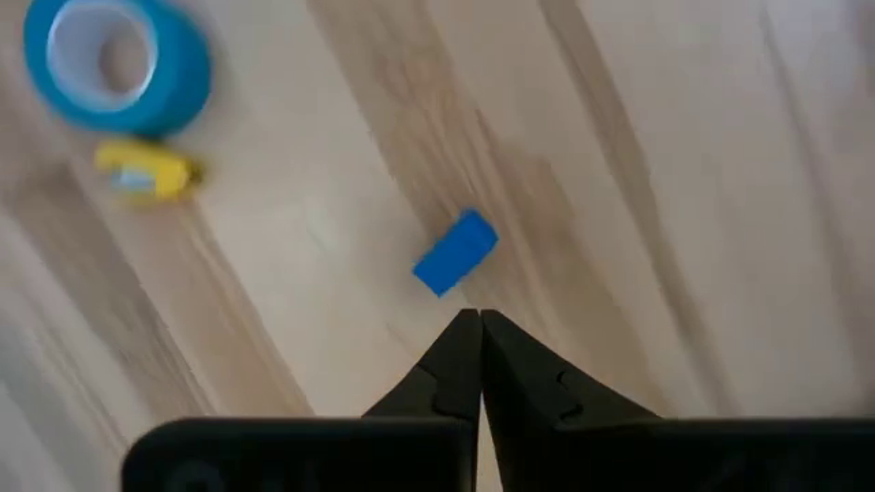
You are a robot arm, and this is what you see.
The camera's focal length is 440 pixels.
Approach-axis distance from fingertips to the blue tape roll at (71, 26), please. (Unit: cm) 9.5
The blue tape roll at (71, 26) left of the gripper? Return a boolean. true
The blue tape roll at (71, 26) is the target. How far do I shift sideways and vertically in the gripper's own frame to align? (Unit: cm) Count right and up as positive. -15.5, 7.9
